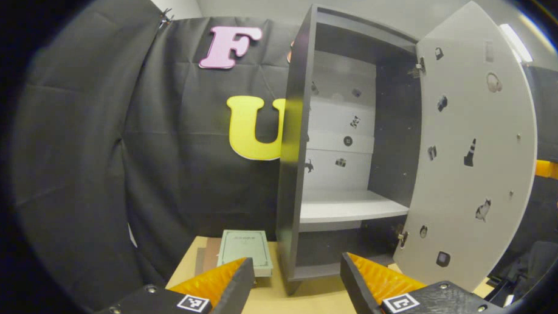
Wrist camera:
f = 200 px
How far away from the viewer does the point at (428, 256) sit?
[1] 125mm
[2] 75mm
[3] 349mm
[4] 209mm
3
Is the point at (170, 128) nearer than 300mm to the camera or not?
[1] Yes
[2] No
2
how far away is the green book located at (244, 249) from the camera in this shot
[1] 602mm
[2] 1112mm
1
Depth estimate for the cabinet located at (298, 140), please.
[1] 425mm
[2] 222mm
1
